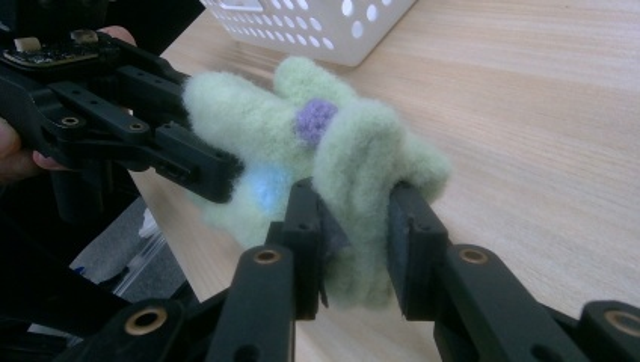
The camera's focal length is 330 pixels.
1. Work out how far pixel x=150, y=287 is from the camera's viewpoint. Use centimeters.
roughly 121.4 centimeters
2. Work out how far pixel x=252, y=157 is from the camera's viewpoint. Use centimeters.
roughly 12.3 centimeters
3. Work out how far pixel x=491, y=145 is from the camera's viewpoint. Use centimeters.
roughly 14.5 centimeters
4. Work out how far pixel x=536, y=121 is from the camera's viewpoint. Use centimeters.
roughly 14.0 centimeters
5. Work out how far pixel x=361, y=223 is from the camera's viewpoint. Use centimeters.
roughly 8.7 centimeters
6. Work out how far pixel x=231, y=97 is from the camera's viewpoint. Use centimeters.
roughly 12.3 centimeters
